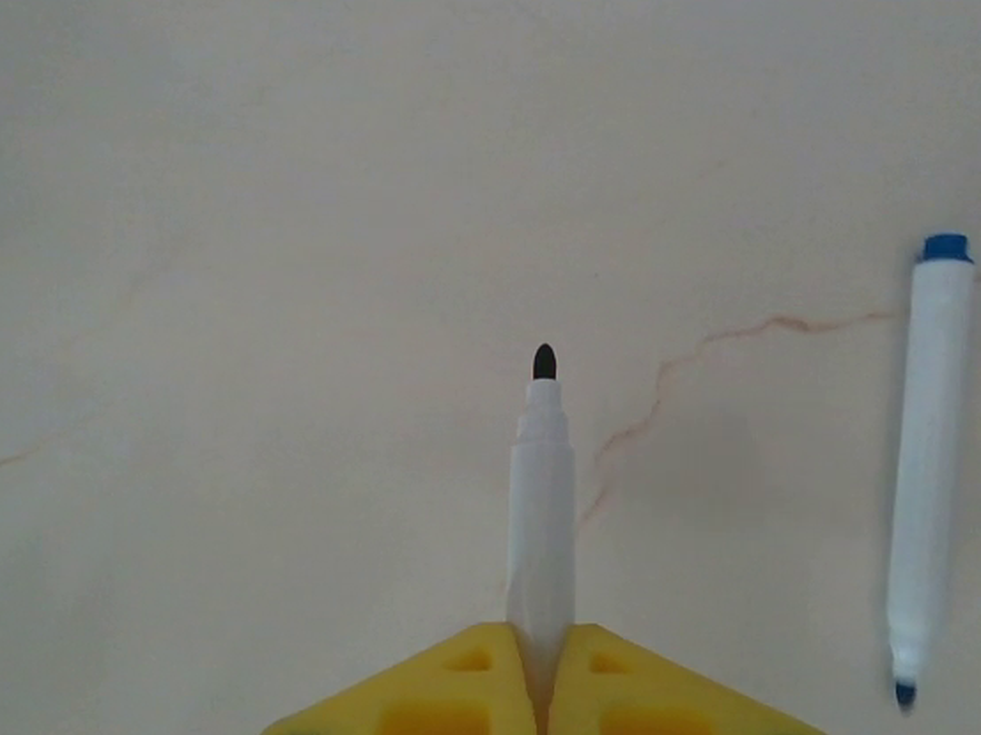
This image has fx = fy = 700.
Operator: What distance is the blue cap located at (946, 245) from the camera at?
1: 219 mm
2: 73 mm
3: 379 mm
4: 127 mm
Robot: 4
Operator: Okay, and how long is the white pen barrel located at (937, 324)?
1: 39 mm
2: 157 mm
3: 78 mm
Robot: 3
